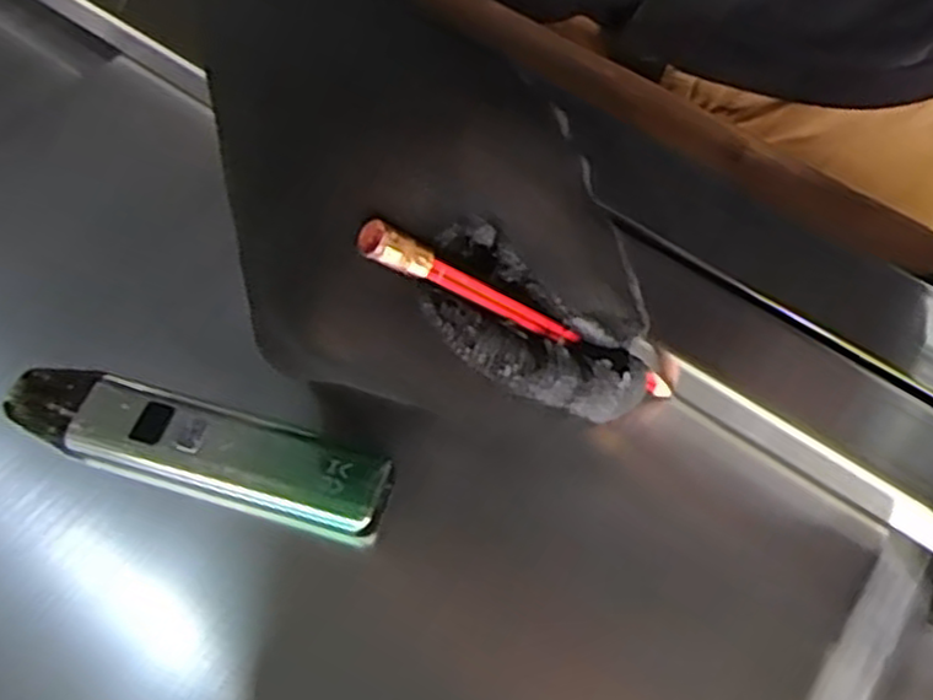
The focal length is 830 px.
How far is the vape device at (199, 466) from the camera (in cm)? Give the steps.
Edge pixels: (9, 391), (385, 505)
Actual size ~ 11.2 cm
Size in the image = sqrt((385 - 9)**2 + (505 - 391)**2) = 393 px
Distance from the camera = focal length * actual size / size in the image = 830 * 11.2 / 393 = 23.7 cm
